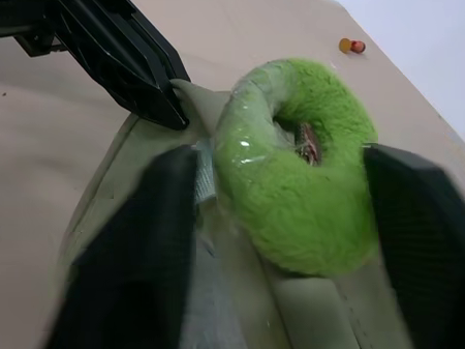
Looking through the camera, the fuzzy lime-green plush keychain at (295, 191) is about 3.7 inches away.
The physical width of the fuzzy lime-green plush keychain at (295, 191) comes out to 1.5 inches.
